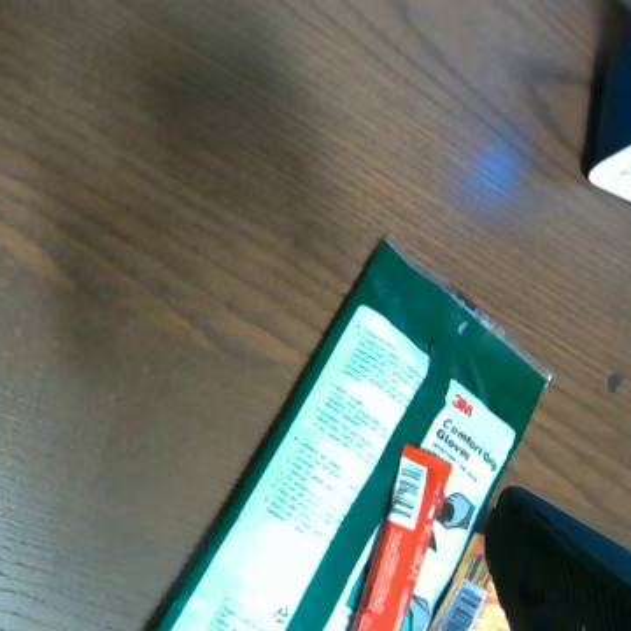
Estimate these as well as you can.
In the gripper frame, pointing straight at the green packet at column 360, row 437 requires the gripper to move down.
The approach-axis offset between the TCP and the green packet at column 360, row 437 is 6.5 inches.
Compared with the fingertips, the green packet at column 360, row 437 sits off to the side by 2.4 inches to the right.
